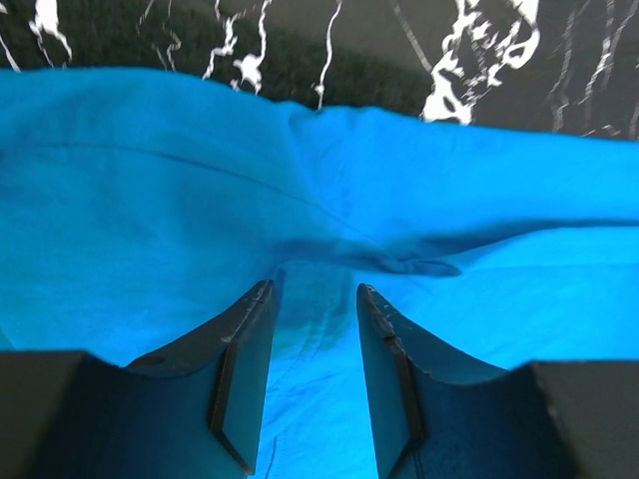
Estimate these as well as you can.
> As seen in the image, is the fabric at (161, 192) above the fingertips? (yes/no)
Yes.
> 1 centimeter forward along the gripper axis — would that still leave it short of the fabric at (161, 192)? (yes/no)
Yes.
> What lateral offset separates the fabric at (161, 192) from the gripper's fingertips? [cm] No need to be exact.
From here, 6 centimeters to the left.
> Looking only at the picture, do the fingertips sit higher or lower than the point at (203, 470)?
The fingertips are higher in the picture.
